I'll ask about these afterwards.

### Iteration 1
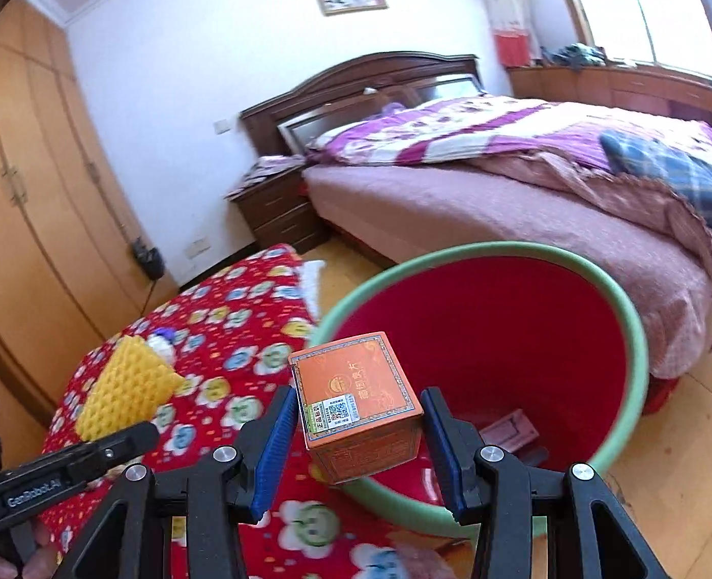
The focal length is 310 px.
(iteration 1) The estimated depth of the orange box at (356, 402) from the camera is 0.11 m.
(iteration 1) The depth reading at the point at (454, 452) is 0.07 m.

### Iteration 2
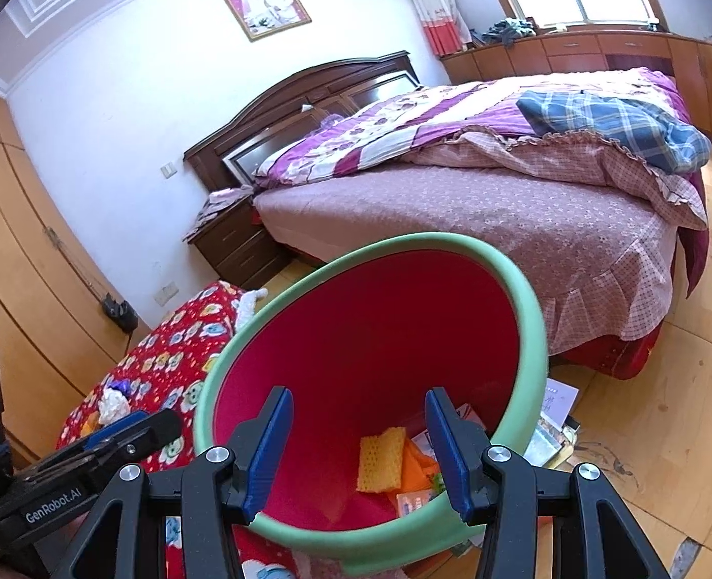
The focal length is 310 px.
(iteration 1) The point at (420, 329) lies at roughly 0.32 m from the camera.
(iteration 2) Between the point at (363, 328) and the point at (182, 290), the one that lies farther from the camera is the point at (182, 290).
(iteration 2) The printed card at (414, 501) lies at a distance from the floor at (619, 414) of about 0.57 m.
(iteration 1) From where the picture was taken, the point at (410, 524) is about 0.13 m away.
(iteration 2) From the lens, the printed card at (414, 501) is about 0.26 m away.
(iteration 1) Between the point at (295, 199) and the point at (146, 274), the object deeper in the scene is the point at (295, 199).
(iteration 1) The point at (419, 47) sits 2.03 m from the camera.
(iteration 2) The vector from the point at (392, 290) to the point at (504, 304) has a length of 0.12 m.
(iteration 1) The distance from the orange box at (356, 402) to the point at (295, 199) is 1.83 m.
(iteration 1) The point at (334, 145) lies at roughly 1.61 m from the camera.
